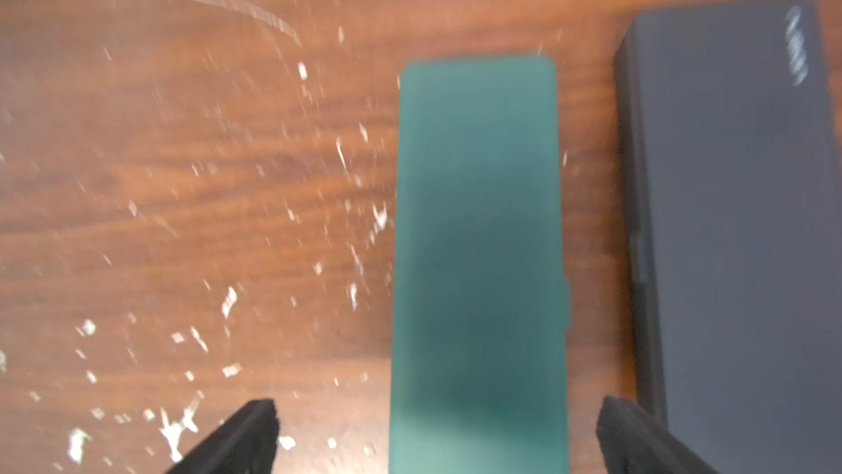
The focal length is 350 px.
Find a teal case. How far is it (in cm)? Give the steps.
Location: (479, 472)
Edge pixels: (394, 294), (567, 294)
Size in the image = 567 - 394 = 173 px
True size: about 7.1 cm
Depth = focal length * true size / size in the image = 350 * 7.1 / 173 = 14.4 cm
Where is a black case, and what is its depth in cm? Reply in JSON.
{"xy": [755, 381], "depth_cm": 12.4}
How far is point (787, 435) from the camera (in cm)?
12.0
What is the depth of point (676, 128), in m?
0.143
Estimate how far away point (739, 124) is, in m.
0.140
